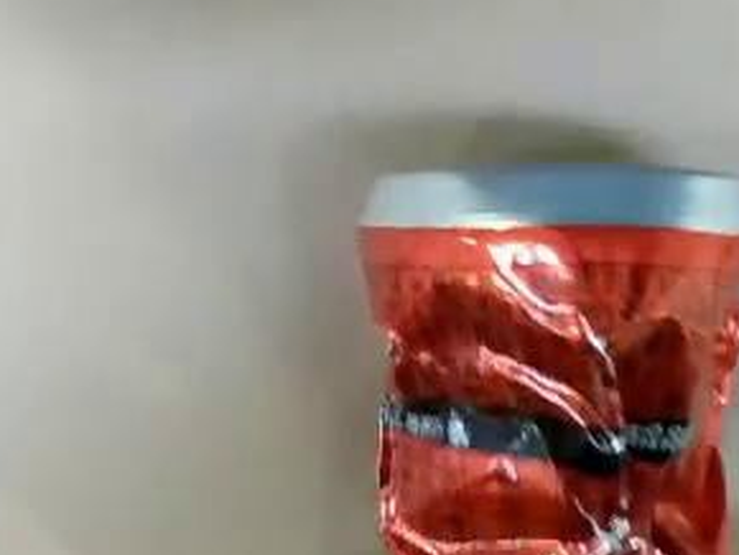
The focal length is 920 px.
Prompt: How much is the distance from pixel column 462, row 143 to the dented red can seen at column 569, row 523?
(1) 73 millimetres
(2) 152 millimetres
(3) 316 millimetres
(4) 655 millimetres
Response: 1

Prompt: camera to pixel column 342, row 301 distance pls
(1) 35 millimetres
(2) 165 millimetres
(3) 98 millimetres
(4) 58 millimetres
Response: 2

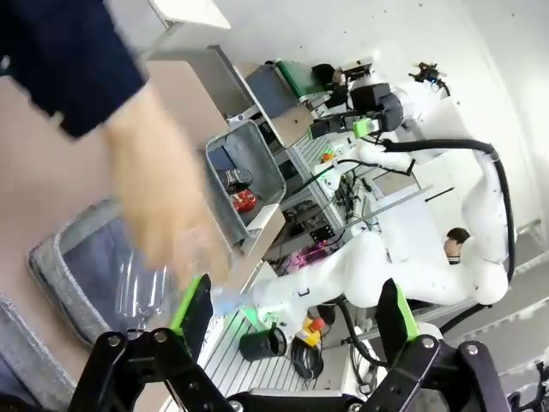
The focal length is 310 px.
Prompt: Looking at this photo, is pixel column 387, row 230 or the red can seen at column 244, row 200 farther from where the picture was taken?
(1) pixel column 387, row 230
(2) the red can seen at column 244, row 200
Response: 1

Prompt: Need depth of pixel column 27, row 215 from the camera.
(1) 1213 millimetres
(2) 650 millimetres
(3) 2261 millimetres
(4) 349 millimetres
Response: 4

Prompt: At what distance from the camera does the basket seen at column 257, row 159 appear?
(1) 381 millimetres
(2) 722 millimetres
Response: 2

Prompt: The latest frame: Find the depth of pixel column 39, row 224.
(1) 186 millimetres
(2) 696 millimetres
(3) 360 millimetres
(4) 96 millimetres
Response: 3

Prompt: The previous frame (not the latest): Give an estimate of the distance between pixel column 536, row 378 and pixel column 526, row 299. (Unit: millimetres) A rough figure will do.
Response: 9 millimetres

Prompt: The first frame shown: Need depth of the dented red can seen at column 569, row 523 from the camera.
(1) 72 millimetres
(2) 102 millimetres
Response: 2

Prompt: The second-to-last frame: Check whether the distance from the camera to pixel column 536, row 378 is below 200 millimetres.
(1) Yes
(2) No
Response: 1

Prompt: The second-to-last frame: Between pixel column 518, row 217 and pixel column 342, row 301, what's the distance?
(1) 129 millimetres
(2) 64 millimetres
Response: 2

